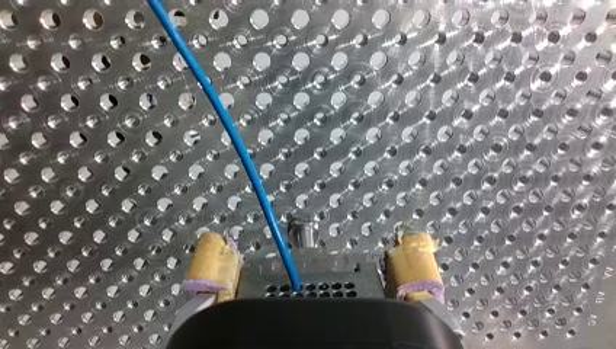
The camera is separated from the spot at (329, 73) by 22.7 centimetres.
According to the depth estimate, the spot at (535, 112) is 24.2 centimetres from the camera.
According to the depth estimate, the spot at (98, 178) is 24.4 centimetres from the camera.
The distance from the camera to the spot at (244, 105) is 23.2 centimetres.
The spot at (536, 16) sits 22.1 centimetres from the camera.
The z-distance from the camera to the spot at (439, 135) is 24.5 centimetres.
